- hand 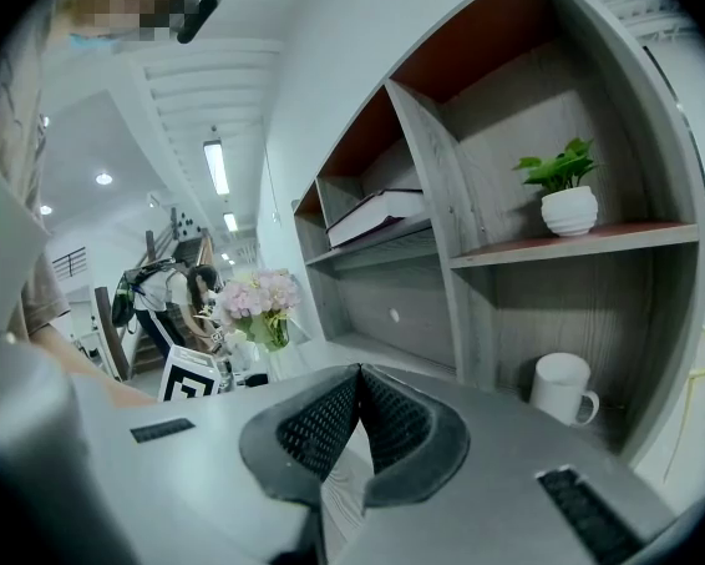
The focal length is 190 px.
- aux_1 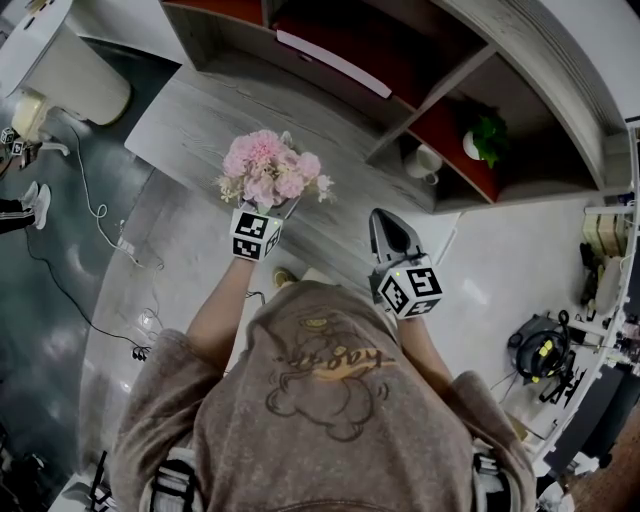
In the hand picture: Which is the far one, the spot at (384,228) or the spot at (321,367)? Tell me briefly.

Looks like the spot at (321,367).

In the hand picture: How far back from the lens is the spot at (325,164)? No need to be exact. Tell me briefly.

Approximately 41cm.

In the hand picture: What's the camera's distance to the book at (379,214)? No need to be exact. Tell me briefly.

Close to 26cm.

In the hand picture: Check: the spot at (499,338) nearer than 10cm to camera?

No

